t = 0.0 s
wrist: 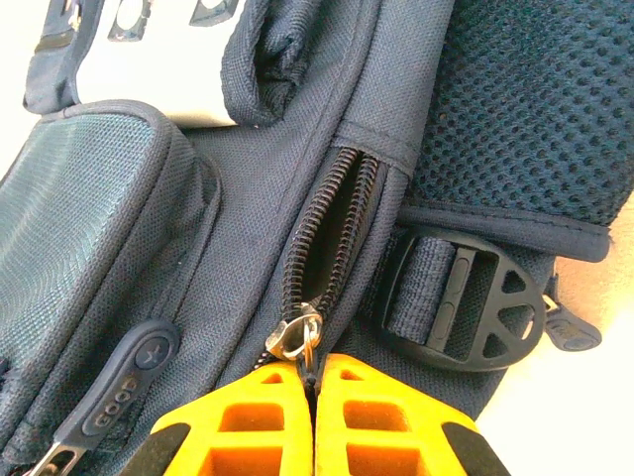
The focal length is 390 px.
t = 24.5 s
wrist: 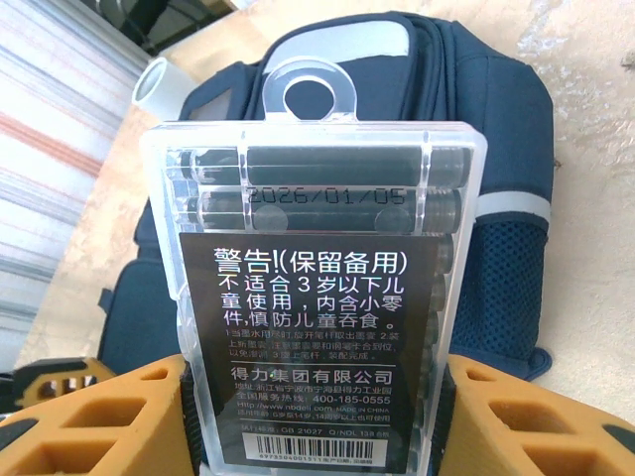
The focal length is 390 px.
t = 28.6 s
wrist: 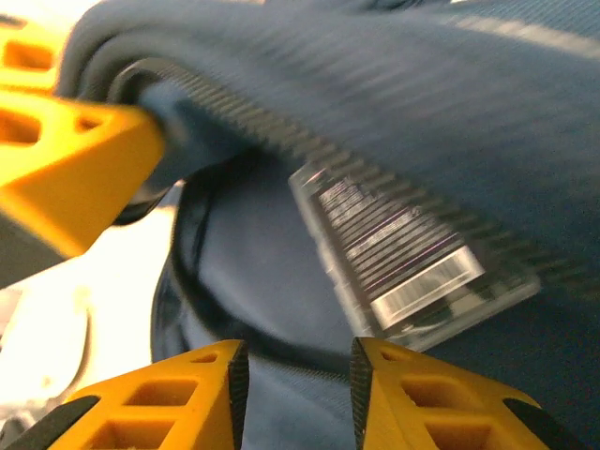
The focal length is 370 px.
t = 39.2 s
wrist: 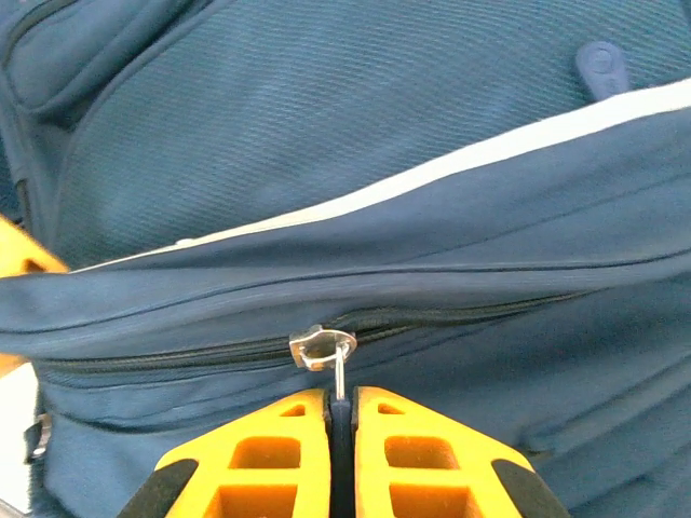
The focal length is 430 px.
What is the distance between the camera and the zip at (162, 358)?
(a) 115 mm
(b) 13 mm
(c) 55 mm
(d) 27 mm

a

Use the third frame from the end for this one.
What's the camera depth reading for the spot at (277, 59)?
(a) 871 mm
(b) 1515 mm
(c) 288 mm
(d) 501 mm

c

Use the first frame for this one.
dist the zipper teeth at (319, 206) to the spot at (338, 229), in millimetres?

7 mm.

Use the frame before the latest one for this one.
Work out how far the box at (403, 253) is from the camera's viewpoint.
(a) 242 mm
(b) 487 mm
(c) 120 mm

c

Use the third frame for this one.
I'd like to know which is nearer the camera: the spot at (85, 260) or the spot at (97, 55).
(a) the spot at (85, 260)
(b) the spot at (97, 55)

b

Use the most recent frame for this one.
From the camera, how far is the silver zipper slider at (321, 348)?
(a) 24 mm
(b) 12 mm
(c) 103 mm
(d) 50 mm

c

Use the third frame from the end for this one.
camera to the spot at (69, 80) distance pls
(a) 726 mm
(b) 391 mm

a

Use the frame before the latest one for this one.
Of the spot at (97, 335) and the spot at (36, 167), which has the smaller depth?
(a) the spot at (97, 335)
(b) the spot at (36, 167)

b

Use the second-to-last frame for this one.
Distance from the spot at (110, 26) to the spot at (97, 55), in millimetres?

7 mm.

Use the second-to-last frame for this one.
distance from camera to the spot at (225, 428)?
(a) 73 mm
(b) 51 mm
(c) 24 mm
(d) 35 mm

a

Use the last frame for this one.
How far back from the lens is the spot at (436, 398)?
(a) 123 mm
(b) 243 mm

a

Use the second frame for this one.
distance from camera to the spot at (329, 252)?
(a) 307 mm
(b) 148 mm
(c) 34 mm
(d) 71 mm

d

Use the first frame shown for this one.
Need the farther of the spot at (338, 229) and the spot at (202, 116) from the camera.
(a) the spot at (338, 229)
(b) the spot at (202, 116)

b

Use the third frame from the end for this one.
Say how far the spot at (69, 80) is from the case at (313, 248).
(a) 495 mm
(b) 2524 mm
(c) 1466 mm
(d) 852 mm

d

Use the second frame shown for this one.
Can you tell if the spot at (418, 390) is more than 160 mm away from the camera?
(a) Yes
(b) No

b

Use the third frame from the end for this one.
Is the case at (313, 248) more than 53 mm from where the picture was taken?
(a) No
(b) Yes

b

